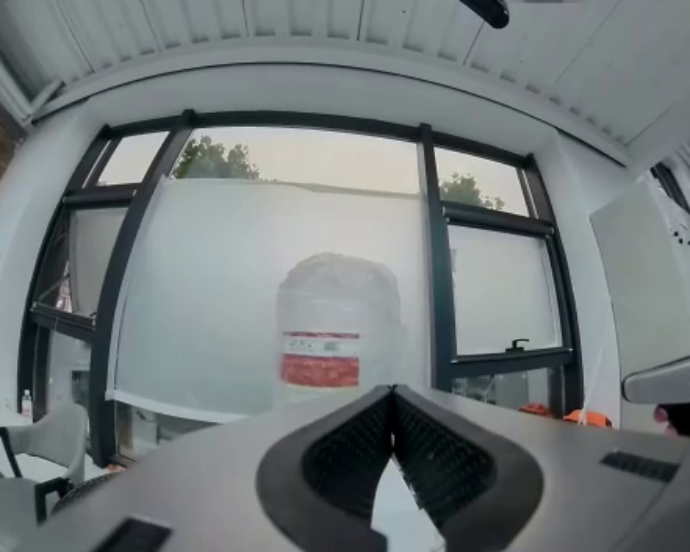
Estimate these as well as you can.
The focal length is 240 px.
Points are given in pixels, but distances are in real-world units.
range the spot at pixel 412,191 to the spot at pixel 351,236 = 493 mm
the spot at pixel 409,135–the spot at pixel 229,362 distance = 1699 mm
Distance (the spot at pixel 535,310, the spot at pixel 365,265) = 1225 mm
camera depth of the spot at pixel 409,135 = 1416 mm
the spot at pixel 229,362 compared to the spot at pixel 365,265, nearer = the spot at pixel 365,265
the spot at pixel 412,191 z distance from camera = 1316 mm
deeper object, the spot at pixel 535,310 vs the spot at pixel 407,141 = the spot at pixel 407,141
